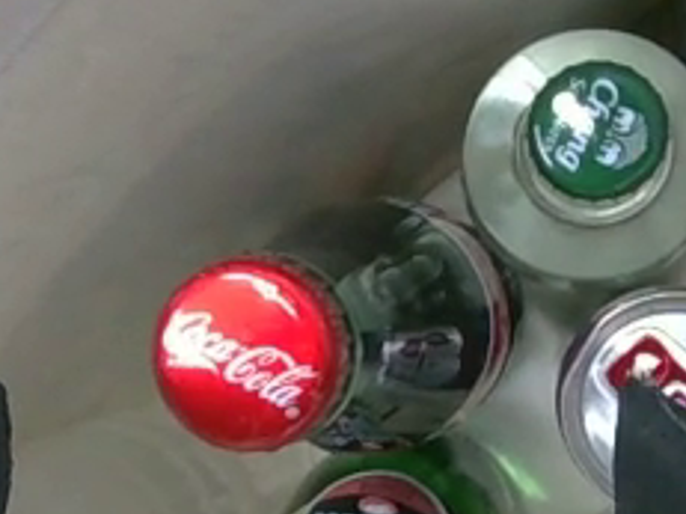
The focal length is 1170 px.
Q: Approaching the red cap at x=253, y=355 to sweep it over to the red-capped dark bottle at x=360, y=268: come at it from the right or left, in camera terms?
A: left
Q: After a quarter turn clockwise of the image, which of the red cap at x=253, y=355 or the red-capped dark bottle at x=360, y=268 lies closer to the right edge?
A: the red-capped dark bottle
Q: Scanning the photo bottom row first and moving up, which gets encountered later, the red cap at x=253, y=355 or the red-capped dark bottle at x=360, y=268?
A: the red-capped dark bottle
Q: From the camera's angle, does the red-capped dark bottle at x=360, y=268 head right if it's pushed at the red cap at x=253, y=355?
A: no
